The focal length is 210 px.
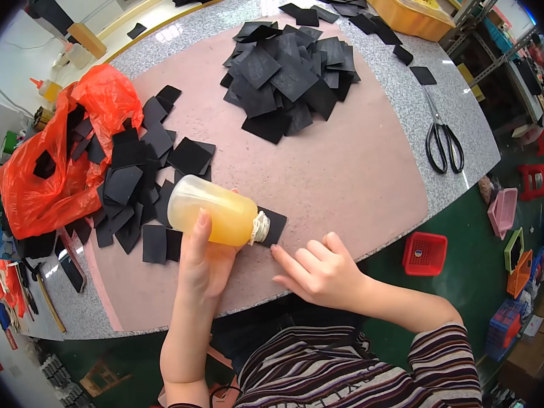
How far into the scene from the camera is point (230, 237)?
8.64 inches

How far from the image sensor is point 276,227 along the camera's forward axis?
305 millimetres

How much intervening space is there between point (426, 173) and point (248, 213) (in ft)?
1.08

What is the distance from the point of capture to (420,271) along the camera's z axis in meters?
0.89

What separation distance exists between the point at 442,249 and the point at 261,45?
4.369 ft

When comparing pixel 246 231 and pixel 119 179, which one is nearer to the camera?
pixel 246 231

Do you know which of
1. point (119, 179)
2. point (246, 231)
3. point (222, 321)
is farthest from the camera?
point (222, 321)

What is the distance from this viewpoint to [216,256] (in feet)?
0.85

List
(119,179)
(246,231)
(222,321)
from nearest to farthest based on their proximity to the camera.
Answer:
(246,231) < (119,179) < (222,321)

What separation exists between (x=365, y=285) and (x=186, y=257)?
0.24 m

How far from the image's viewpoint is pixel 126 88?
0.27 metres

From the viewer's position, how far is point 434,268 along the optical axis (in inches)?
35.53

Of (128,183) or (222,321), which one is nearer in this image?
(128,183)

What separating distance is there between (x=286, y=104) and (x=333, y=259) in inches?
9.17

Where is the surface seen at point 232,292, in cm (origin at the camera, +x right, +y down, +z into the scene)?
(-6.2, 13.9, 30.2)

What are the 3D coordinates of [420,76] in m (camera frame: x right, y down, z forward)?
(0.332, -0.289, 0.312)

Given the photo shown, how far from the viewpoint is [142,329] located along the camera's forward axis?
11.76 inches

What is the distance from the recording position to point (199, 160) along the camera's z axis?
30.7 cm

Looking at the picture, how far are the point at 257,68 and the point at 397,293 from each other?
40.1 cm

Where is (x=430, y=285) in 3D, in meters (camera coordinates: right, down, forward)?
(1.166, 0.590, 1.115)

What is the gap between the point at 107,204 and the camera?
0.920 feet

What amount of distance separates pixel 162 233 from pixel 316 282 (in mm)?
243

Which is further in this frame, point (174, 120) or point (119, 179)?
point (174, 120)
